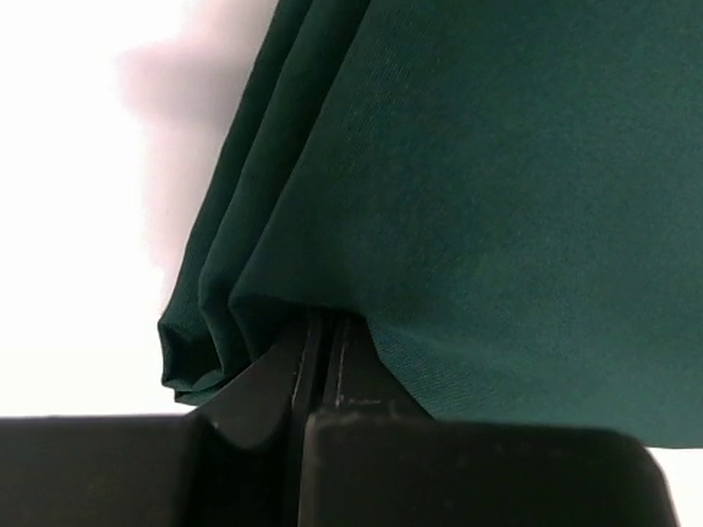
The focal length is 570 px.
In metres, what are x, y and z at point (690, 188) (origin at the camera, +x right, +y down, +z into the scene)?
(0.085, -0.019, 0.140)

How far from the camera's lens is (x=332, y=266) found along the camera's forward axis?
0.125 m

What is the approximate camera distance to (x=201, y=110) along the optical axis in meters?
0.100

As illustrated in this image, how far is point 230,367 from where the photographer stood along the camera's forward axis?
0.138 metres

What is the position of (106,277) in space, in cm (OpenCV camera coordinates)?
(-5.5, 0.3, 12.6)

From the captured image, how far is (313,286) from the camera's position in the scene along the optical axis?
0.417ft

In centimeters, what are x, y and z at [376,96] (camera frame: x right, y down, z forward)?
(0.4, -3.1, 10.3)

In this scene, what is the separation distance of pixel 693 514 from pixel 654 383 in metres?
0.273

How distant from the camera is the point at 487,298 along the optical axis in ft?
0.475

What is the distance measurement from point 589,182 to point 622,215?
1.8 cm

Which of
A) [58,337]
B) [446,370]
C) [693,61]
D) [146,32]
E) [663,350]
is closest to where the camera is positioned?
[146,32]

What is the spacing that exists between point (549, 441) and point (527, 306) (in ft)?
0.406

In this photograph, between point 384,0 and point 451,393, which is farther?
point 451,393

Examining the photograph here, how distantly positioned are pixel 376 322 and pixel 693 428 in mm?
180

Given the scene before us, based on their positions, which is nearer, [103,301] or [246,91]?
[246,91]

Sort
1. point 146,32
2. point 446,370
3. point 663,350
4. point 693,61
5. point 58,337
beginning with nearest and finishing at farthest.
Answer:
point 146,32, point 693,61, point 58,337, point 446,370, point 663,350

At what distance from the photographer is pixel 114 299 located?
0.132m

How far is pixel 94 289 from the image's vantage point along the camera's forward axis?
12.8 cm

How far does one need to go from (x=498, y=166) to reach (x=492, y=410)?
0.095 m

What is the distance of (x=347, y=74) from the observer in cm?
9.9

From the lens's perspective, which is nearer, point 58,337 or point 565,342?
point 58,337

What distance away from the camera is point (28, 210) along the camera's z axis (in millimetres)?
109
